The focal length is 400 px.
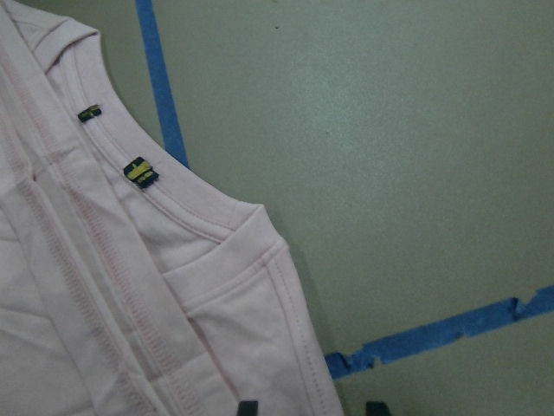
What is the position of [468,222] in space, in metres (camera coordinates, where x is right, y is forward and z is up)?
(0.090, 0.189, -0.007)

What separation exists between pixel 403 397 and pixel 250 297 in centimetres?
7.5

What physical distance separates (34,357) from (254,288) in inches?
3.98

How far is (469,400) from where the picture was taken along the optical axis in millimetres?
160

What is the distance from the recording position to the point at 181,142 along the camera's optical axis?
0.703 ft

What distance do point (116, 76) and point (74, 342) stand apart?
0.147 meters

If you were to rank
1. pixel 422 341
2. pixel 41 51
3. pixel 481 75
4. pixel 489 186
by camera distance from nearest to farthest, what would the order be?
1. pixel 422 341
2. pixel 489 186
3. pixel 481 75
4. pixel 41 51

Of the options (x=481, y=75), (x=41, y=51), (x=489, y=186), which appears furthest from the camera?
(x=41, y=51)

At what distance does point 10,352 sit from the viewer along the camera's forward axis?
177 mm

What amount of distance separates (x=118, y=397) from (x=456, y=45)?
0.815 feet

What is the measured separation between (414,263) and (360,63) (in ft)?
0.383

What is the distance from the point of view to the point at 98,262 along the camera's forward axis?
0.620 ft

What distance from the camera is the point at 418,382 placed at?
0.164 metres

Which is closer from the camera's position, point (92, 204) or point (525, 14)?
point (92, 204)

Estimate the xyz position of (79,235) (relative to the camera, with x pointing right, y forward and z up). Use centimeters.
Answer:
(-9.7, 19.5, -1.4)

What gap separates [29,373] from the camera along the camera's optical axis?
0.173 meters

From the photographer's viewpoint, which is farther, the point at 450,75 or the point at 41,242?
the point at 450,75

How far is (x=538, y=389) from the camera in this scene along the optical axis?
0.160 metres

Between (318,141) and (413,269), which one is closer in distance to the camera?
(413,269)

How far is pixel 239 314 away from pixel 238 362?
0.065ft

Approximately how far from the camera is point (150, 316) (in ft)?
0.583

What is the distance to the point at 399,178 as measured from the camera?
19.9 cm

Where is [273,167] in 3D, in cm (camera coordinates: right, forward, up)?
(-0.2, 20.6, 2.0)
